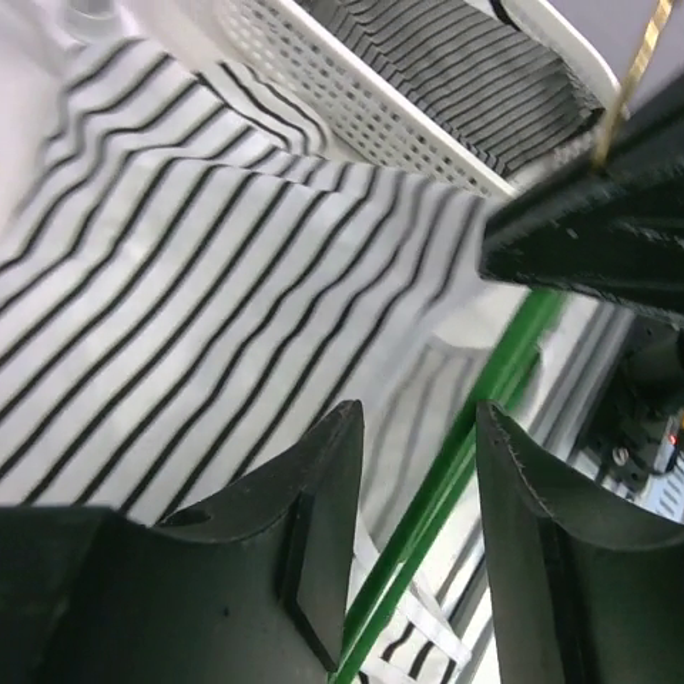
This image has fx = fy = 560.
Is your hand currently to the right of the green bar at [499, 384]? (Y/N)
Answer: N
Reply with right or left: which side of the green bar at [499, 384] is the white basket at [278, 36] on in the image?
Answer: Left
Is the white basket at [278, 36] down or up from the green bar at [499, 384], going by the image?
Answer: Up
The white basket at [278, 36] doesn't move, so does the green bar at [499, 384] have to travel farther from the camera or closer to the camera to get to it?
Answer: Farther
